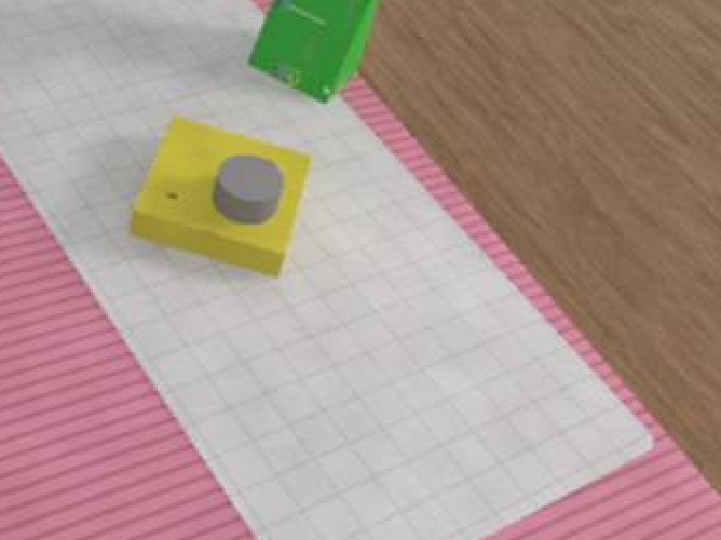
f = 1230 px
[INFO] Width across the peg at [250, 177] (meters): 0.05m
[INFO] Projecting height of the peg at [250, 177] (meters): 0.02m
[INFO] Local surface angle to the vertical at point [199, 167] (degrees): 90 degrees
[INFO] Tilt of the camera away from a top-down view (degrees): 46 degrees
